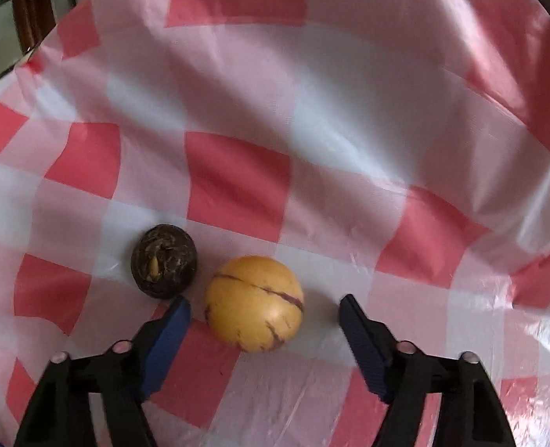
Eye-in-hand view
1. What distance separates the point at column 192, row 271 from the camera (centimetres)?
12.1 cm.
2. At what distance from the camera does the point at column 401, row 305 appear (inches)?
4.6 in.
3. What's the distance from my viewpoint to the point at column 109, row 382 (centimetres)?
4.8 cm.
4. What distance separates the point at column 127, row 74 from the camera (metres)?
0.089 m.
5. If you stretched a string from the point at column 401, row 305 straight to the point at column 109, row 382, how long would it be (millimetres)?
139 mm.
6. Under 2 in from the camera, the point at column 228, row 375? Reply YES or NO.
NO.
